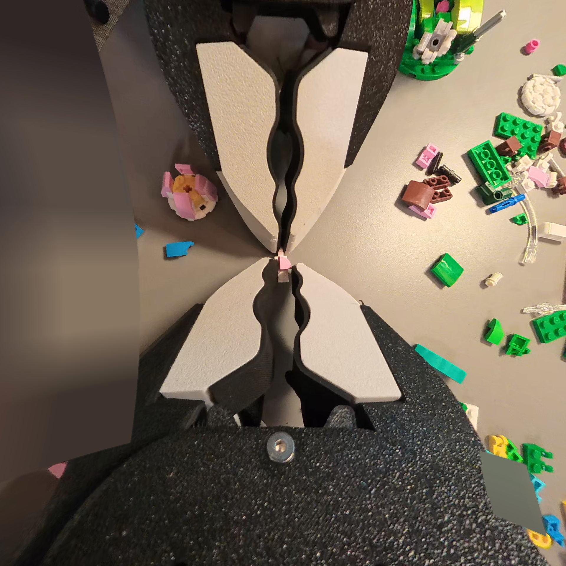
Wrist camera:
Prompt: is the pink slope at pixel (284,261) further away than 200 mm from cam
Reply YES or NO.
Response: NO

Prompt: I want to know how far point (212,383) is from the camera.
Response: About 6.5 cm from the camera.

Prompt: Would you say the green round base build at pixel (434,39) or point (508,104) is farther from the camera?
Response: The farther one is point (508,104).

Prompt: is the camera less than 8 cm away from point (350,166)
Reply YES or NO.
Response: NO

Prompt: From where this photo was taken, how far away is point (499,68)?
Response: Somewhere near 17.5 cm.

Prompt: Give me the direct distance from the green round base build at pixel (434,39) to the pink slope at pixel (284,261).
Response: ~16.7 cm

